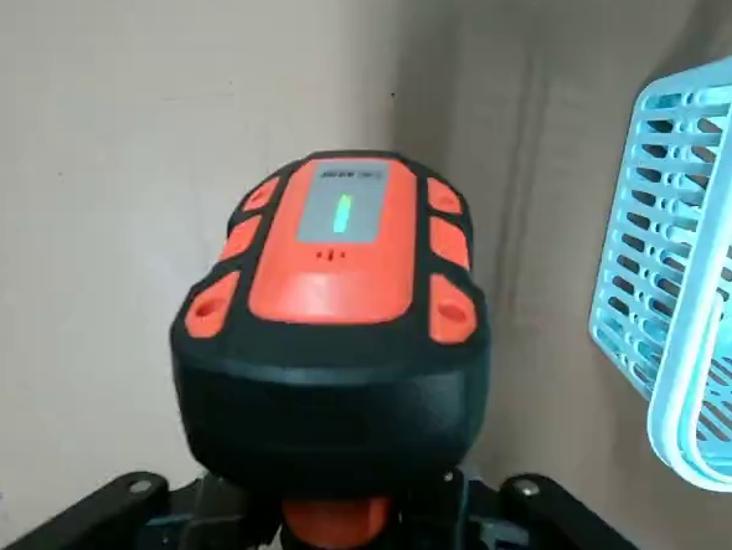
* **lens-to-scanner @ (330, 309) distance:** 80mm
* **foreground pick, pixel (726, 392) vs pixel (450, 483):** pixel (450, 483)
* **depth gap pixel (228, 71) vs pixel (395, 318):** 326mm
* **depth at pixel (464, 533):** 95mm
* **measured depth of pixel (531, 193):** 445mm
* **viewer distance to pixel (656, 325):** 369mm
